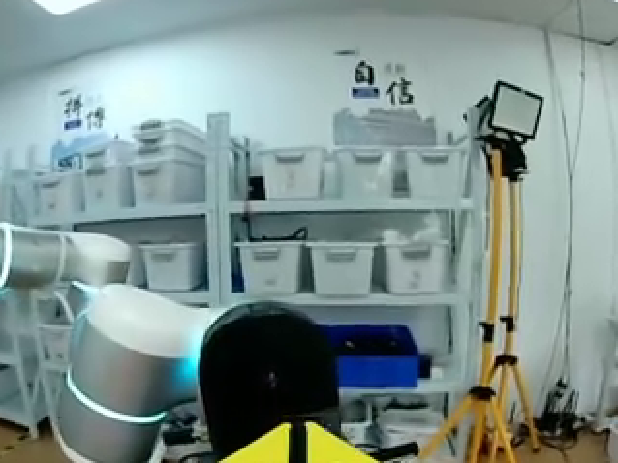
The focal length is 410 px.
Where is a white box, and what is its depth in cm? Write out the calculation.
Position in the image: (341, 262)
Endpoints: (312, 269), (370, 269)
Apparent span = 370 - 312 = 58 px
Actual span ≈ 24.7 cm
Distance from the camera = focal length · actual span / apparent span = 410 · 24.7 / 58 = 174.6 cm
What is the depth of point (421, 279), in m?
1.730
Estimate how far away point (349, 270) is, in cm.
172.7
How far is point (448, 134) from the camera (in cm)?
217.4
